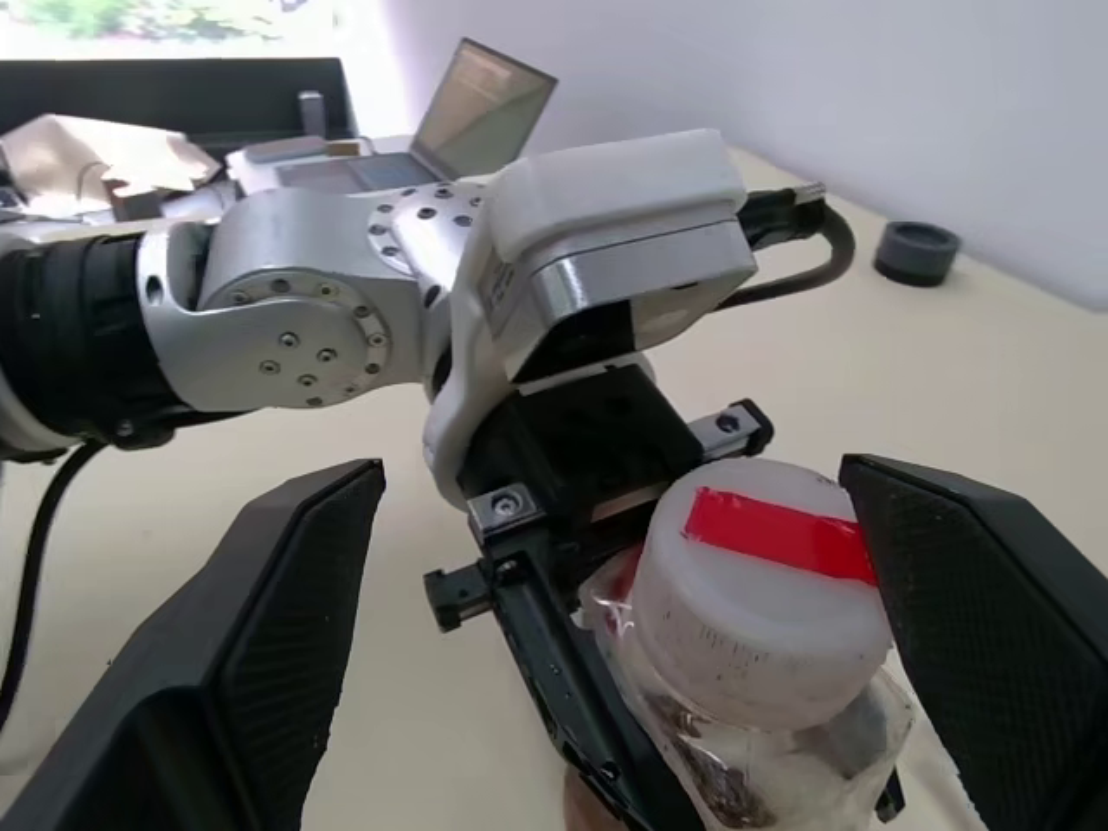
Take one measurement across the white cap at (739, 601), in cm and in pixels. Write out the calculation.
Actual size ≈ 3.2 cm
Edges: (637, 633), (824, 575)
Size in pixels = √((824 − 637)² + (633 − 575)²) = 196 px
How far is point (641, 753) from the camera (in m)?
0.115
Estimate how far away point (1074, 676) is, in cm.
6.0
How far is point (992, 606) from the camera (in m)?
0.070
